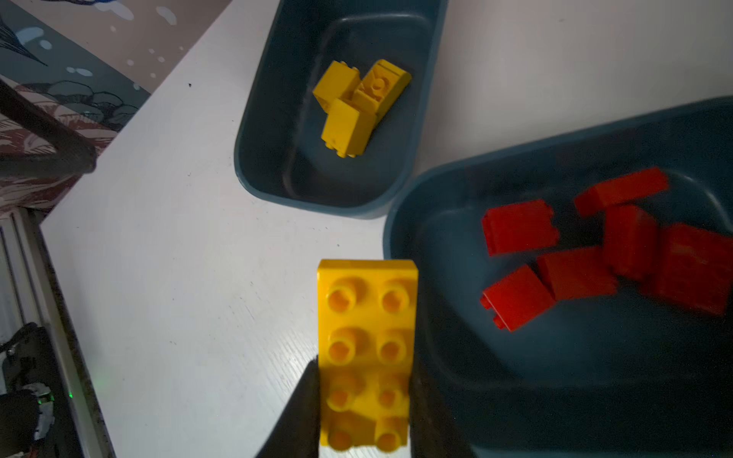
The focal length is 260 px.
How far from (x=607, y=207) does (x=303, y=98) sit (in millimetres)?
296

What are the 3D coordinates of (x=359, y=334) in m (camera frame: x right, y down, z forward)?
(-0.002, 0.032, 0.079)

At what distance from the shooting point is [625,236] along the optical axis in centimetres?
17.2

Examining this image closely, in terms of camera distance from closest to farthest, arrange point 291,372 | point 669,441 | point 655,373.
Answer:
point 669,441 < point 655,373 < point 291,372

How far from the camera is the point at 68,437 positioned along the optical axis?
0.962ft

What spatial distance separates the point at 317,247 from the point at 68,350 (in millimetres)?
373

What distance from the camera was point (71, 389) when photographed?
1.030 ft

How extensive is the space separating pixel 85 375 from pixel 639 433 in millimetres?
545

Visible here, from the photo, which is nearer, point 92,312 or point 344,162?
point 344,162

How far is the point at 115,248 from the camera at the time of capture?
0.342 m

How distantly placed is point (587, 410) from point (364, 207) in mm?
184

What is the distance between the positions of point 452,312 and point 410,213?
3.42 inches

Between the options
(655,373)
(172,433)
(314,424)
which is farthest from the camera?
(172,433)

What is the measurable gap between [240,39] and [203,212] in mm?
232

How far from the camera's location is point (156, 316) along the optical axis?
0.987ft

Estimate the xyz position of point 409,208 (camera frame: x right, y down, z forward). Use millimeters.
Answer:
(32, -11, 192)

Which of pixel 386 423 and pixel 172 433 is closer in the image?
pixel 386 423

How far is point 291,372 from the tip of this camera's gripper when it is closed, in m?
0.185

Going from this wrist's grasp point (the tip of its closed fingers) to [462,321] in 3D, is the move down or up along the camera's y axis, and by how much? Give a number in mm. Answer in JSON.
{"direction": "down", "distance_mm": 24}

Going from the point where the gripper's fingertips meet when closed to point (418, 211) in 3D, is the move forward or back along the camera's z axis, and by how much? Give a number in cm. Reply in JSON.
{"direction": "forward", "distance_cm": 11.4}

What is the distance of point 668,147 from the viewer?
175mm

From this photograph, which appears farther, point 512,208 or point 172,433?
point 172,433

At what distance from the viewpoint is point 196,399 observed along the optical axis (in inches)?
10.46

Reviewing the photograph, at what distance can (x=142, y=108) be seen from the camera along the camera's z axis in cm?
38.5

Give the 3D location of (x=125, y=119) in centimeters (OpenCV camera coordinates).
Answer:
(-41.6, -17.1, 44.3)

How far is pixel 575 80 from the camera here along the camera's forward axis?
228 millimetres

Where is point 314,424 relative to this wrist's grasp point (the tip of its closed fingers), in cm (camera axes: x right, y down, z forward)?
(-1.2, -0.2, -2.8)
